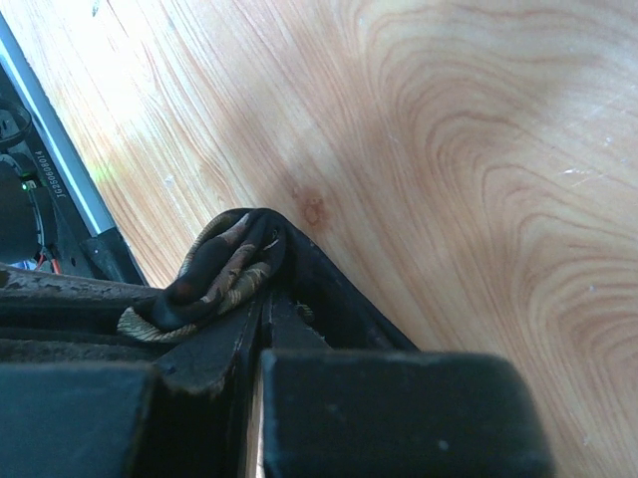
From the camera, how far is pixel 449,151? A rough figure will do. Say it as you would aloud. Four inches.
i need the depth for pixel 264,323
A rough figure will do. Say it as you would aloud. Four inches.
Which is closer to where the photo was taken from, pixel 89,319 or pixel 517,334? Pixel 89,319.
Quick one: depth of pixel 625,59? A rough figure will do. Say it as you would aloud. Three inches.
